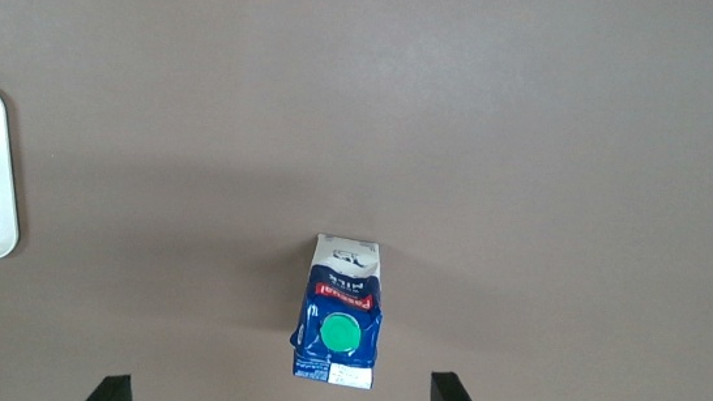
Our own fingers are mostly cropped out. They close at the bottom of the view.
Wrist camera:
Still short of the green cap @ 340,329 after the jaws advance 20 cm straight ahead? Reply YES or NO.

YES

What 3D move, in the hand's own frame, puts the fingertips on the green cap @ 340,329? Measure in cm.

right: 4, down: 9, forward: 27

